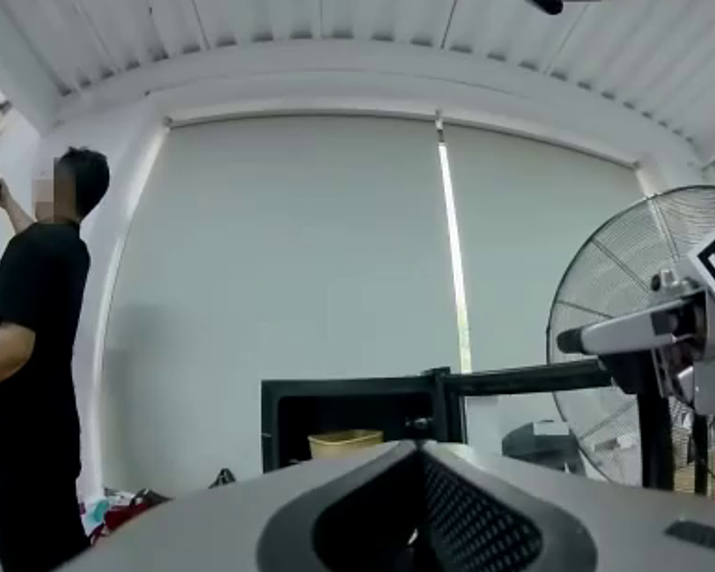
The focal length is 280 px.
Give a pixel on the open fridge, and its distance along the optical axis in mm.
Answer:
[360,404], 619 mm

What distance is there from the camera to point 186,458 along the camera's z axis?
3.478 feet

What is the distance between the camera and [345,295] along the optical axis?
1.25 meters

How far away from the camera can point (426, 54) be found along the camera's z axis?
54.76 inches

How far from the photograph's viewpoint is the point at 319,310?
1236 mm

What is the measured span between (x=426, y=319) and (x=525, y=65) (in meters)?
1.77

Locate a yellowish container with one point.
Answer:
[343, 443]

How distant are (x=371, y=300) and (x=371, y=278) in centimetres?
10.4

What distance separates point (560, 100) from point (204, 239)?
2349 millimetres

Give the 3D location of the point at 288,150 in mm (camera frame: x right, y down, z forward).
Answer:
(-398, -748, 1503)

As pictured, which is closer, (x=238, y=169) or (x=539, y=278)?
(x=539, y=278)

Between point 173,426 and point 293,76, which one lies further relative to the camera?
point 293,76

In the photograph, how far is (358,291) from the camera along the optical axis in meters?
1.25

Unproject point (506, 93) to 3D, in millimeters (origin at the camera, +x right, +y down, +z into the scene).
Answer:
(899, -1271, 1457)

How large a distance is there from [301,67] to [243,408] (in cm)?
183.2

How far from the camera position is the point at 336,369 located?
1160 mm

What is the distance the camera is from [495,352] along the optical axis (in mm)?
1147

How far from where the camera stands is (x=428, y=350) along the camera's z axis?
116.5 cm
